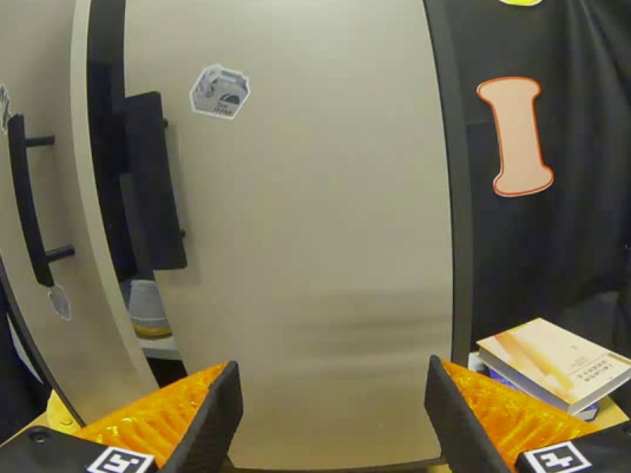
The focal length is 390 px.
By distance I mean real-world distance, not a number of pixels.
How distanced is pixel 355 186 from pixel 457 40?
2.166 ft

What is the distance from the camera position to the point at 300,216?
0.256 metres

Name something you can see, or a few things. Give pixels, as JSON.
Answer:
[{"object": "light shoe", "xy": [150, 313]}]

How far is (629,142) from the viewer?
2.030ft

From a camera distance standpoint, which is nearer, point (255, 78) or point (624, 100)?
point (255, 78)

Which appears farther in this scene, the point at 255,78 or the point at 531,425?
the point at 255,78

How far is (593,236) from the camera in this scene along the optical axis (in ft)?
2.331

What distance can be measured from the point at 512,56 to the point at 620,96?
299mm

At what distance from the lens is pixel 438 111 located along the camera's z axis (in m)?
0.237

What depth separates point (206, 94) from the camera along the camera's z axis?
23.1cm

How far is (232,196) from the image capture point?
25.2cm

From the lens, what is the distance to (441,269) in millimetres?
268

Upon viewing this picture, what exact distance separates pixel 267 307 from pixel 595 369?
20.75 inches

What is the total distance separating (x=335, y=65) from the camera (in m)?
0.227

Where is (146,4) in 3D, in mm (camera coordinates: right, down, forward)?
(-130, -192, 209)

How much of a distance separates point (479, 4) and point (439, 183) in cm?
74.5

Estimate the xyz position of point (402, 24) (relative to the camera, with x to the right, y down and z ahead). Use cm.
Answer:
(6.0, -16.7, 21.8)

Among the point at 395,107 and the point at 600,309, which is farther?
the point at 600,309
